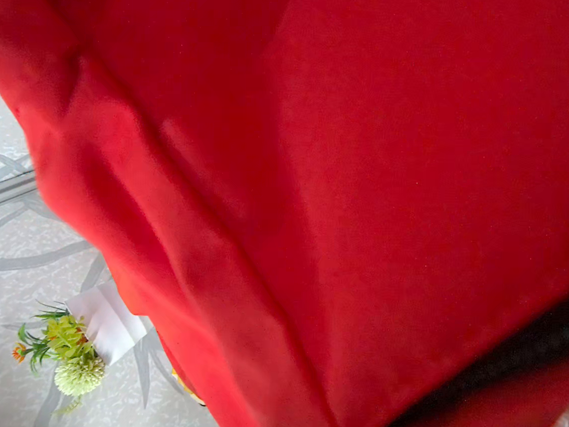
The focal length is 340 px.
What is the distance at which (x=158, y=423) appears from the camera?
2.431 ft

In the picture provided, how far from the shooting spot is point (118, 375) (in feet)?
2.469

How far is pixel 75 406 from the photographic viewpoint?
71.4 cm

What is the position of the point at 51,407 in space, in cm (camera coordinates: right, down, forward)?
(-43.3, 34.4, 70.6)

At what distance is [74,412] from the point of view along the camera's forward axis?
28.00 inches

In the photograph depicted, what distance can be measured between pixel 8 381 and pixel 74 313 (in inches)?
10.34

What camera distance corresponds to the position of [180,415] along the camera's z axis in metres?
0.756

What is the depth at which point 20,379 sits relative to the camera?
2.326 feet

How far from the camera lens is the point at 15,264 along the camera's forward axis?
2.547ft

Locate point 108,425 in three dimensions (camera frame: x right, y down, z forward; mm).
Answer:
(-339, 391, 717)

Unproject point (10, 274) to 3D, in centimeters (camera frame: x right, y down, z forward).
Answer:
(-54.3, 11.6, 76.7)

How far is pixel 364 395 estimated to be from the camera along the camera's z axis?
0.219ft

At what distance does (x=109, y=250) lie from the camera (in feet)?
0.276
